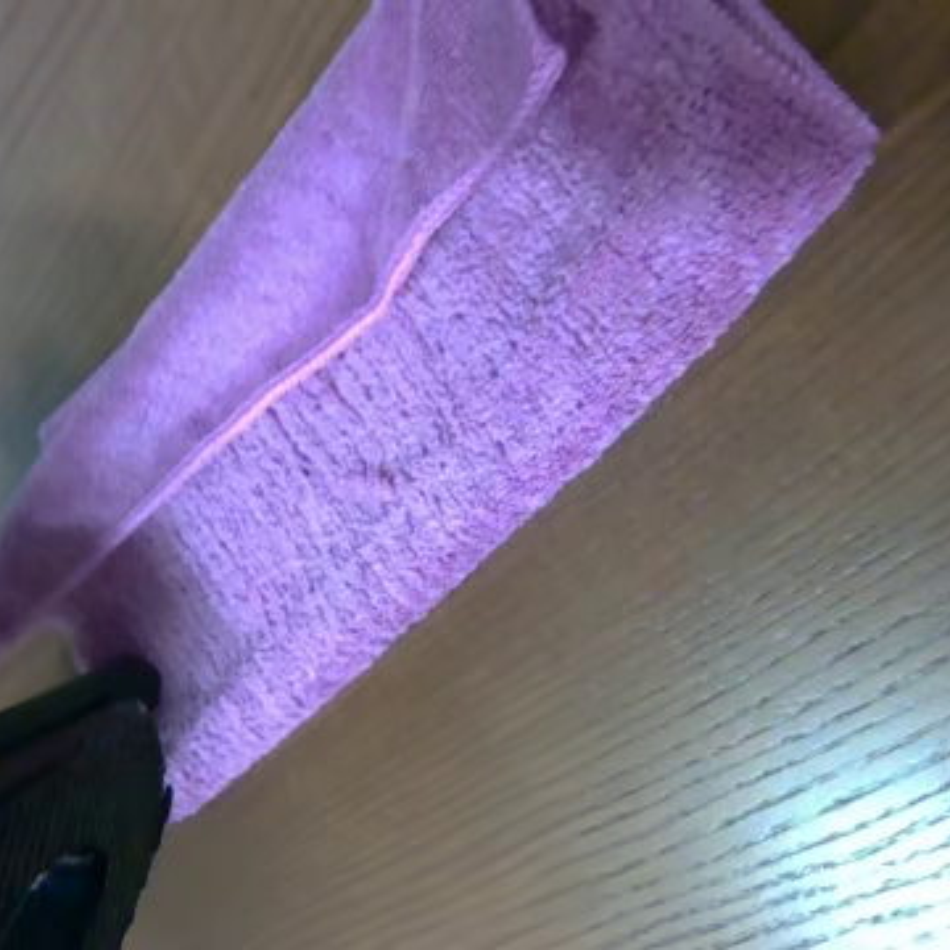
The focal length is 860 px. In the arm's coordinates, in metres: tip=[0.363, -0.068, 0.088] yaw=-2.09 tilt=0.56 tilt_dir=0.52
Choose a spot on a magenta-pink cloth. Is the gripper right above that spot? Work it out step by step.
Magenta-pink cloth: at (547, 175)
Where the gripper would land: (799, 571)
Offset right in the picture ≈ -0.056 m
Offset up in the picture ≈ 0.083 m
Picture right, in the arm's axes = (cos(yaw), sin(yaw)) = (cos(-2.09), sin(-2.09)) = (-0.496, -0.868)
Picture up, in the arm's axes = (-sin(yaw), cos(yaw)) = (0.868, -0.496)
Move = offset right × picture right + offset up × picture up = -0.056 × (-0.496, -0.868) + 0.083 × (0.868, -0.496) = (0.100, 0.007) m
Target = tip + move = (0.363, -0.068) + (0.100, 0.007) = (0.463, -0.061) m
Length of the move = √(0.100² + 0.007²) = 0.100 m
Lined up (within 0.02 m)? 0.100 ≥ 0.02, so no
